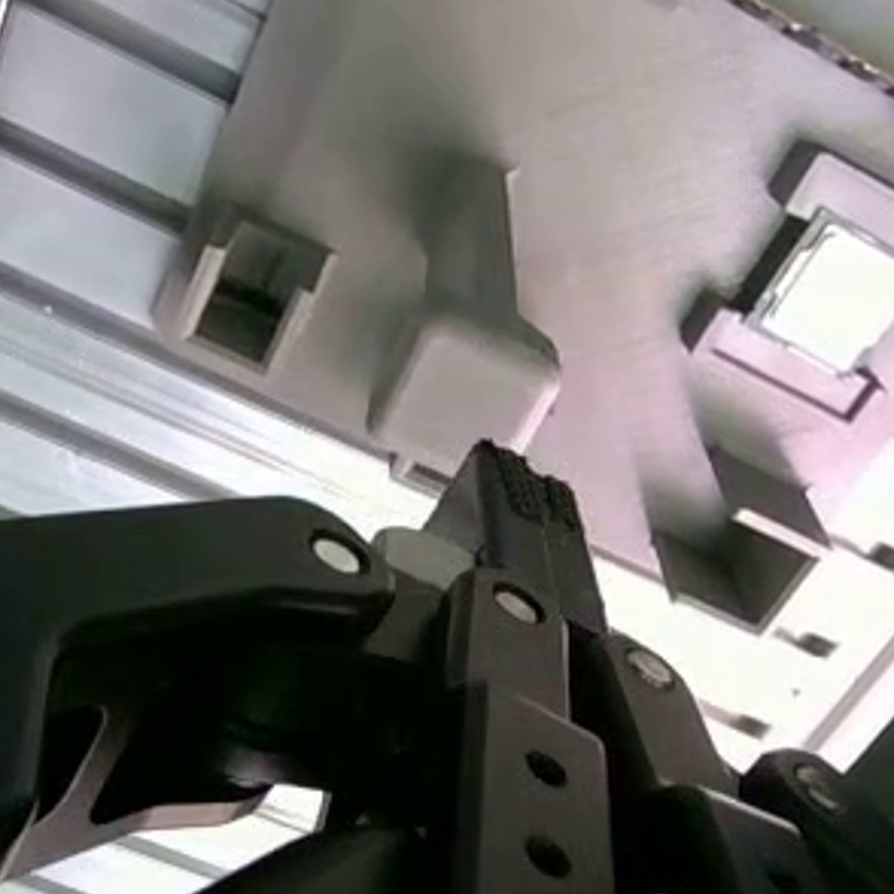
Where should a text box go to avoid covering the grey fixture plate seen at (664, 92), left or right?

left

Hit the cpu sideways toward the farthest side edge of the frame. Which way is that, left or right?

left

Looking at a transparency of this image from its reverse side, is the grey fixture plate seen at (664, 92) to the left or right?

left

